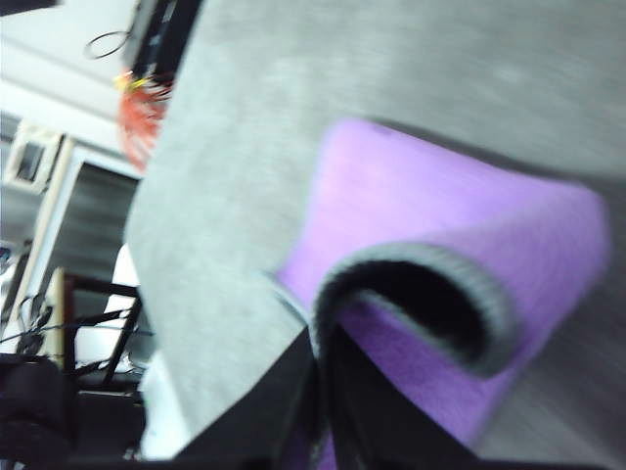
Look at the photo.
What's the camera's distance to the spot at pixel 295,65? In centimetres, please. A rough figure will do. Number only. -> 36
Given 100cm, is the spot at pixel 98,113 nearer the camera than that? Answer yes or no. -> No
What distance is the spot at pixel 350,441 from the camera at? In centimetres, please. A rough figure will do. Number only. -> 8
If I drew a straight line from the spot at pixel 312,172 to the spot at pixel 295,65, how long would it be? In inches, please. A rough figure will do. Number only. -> 4
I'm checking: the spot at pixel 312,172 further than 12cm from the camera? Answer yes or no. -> Yes
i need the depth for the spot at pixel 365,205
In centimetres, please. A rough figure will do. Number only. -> 22
